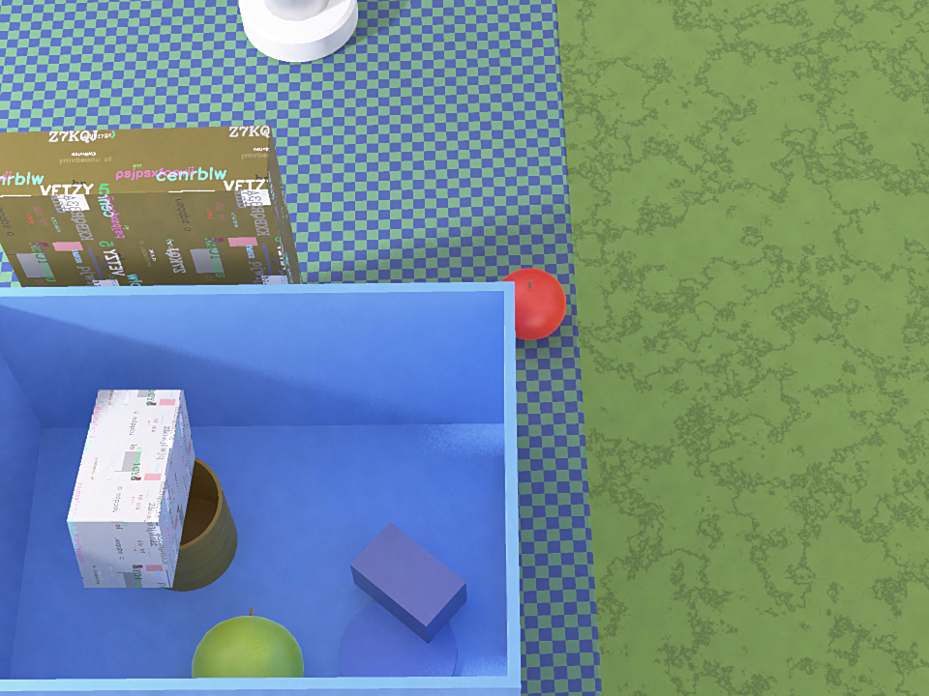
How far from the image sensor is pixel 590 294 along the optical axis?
2244 millimetres

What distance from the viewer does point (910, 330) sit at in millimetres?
2208

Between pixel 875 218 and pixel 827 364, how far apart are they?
0.237m

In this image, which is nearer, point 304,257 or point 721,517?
point 304,257

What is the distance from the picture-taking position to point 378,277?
4.877 feet

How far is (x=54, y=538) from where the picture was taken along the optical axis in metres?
1.372

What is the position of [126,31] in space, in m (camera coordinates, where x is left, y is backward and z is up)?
(0.322, -1.624, 0.302)

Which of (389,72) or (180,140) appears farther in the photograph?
(389,72)

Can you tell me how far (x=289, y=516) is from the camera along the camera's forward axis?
54.21 inches

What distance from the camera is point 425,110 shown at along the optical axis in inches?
61.86

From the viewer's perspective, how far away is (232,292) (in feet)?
4.024

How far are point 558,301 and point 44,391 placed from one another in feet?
1.391

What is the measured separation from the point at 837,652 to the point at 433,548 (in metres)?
0.817

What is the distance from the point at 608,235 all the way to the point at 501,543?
989mm

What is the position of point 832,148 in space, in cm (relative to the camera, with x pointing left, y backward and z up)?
(-50.7, -234.7, 27.5)

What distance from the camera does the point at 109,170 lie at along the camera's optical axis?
1177 mm

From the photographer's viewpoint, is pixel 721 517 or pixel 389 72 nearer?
pixel 389 72
